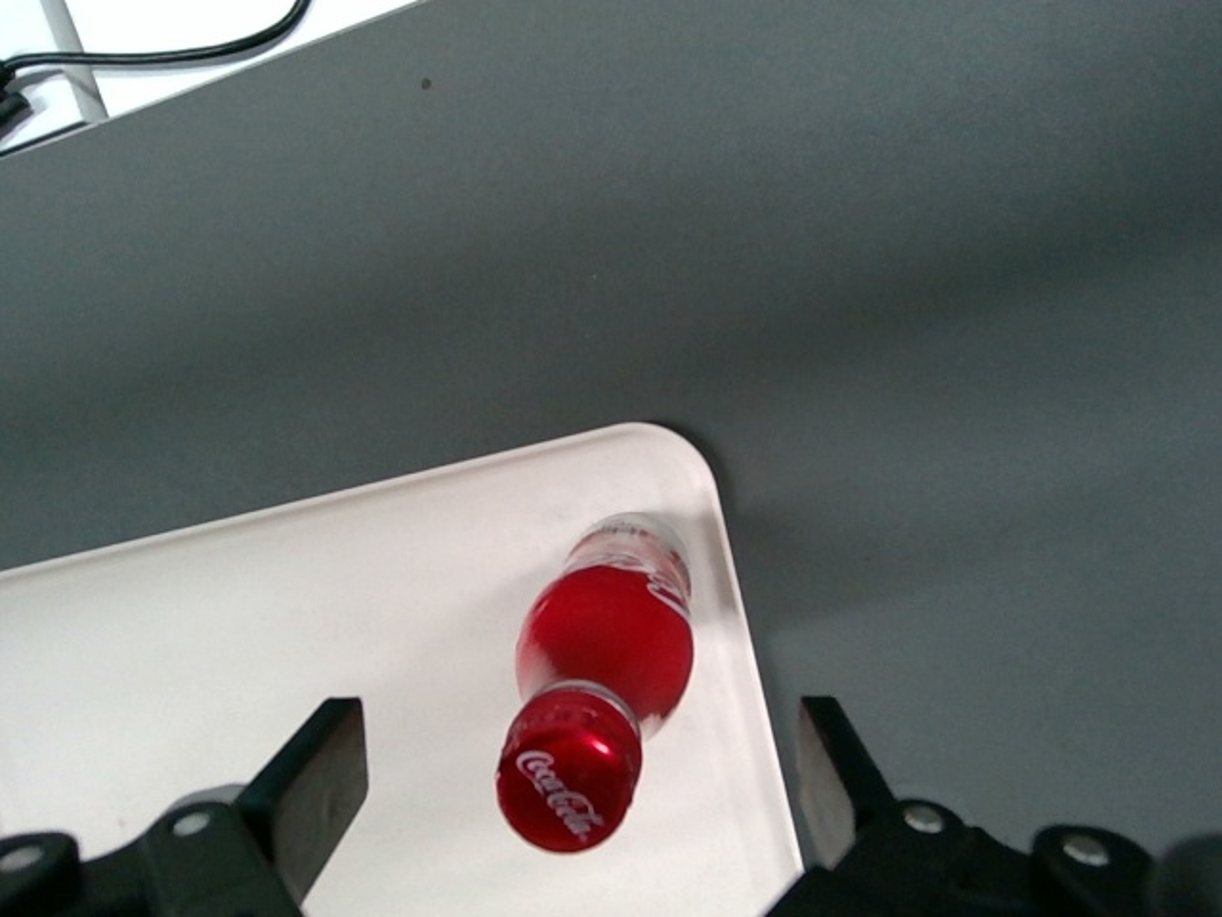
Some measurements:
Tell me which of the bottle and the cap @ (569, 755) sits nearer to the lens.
The cap is nearer the lens.
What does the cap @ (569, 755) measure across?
About 1.1 in.
